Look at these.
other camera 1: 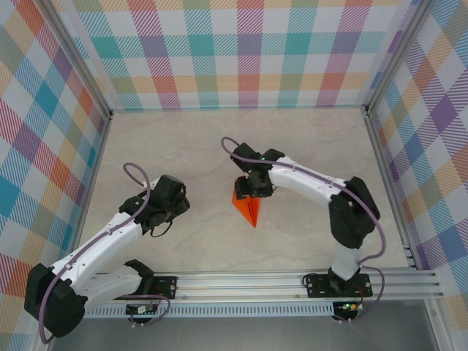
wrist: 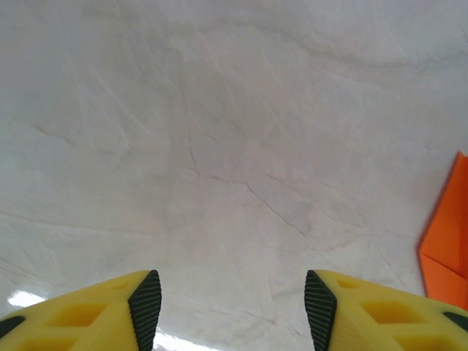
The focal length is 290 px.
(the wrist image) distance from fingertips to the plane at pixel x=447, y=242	25 cm
